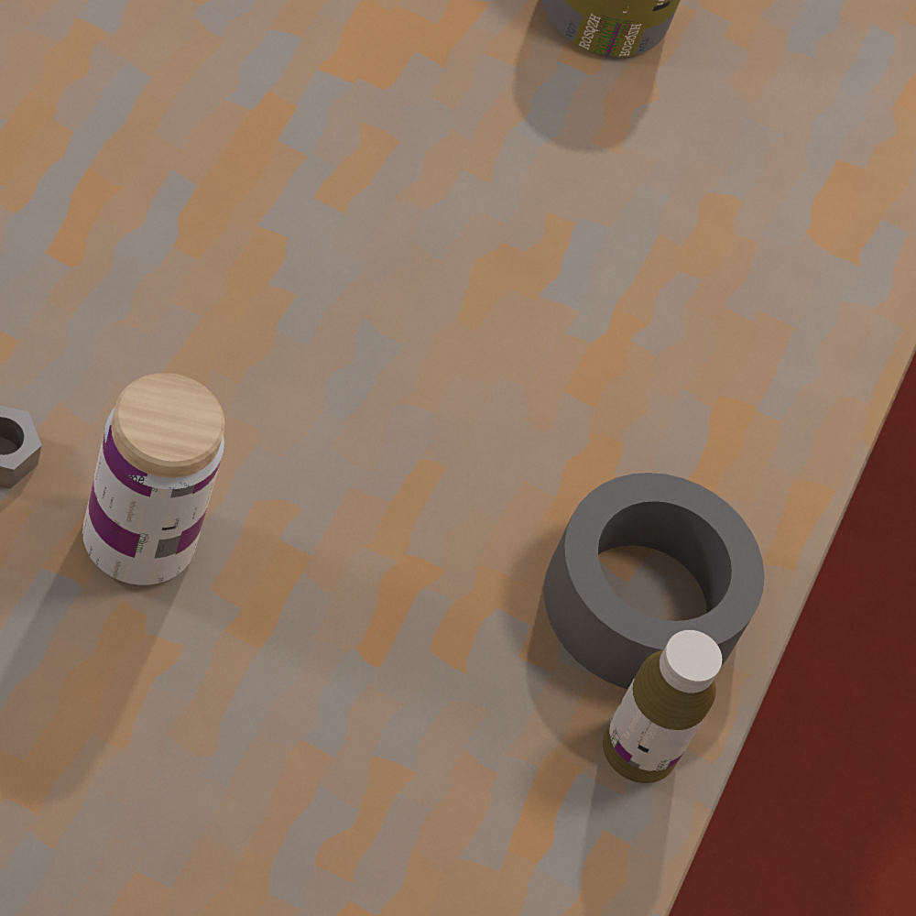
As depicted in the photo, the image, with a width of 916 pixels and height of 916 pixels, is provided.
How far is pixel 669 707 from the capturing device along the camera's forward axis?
1.604 meters

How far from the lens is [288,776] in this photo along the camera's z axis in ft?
5.328

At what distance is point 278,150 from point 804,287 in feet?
1.084

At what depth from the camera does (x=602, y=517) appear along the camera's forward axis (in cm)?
169.7

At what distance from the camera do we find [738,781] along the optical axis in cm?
249.6

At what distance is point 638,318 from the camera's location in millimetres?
1839

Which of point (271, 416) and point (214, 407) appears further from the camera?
point (271, 416)

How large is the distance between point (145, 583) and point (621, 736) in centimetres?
26.8

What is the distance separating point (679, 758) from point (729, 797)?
0.838 m

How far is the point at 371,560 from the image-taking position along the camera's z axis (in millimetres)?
1707

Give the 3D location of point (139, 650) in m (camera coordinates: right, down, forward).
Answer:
(-0.170, 0.103, 1.645)

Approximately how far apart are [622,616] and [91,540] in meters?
0.288

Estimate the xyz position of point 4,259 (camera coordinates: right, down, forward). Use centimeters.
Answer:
(-25.9, -11.3, 176.2)

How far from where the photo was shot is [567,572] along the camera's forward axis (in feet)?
5.497

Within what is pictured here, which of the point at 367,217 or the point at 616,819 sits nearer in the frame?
the point at 616,819

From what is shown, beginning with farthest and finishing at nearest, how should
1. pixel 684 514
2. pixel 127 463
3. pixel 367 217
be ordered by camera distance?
pixel 367 217 → pixel 684 514 → pixel 127 463

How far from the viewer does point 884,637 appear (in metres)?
2.603
